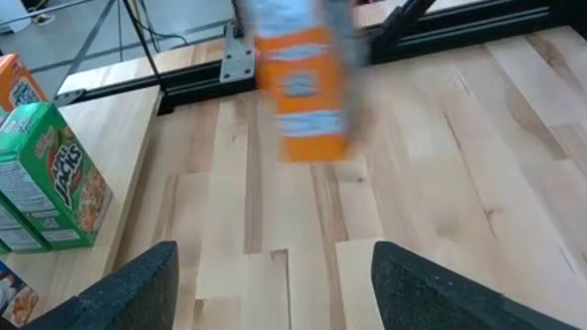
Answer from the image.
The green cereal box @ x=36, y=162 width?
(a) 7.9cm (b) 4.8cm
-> (a) 7.9cm
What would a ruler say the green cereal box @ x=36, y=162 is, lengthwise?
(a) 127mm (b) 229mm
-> (a) 127mm
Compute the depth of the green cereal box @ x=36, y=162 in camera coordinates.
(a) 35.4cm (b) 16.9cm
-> (a) 35.4cm
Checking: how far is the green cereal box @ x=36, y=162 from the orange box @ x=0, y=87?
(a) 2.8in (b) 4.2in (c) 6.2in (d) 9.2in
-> (c) 6.2in
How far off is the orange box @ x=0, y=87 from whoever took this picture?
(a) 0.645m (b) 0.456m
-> (b) 0.456m
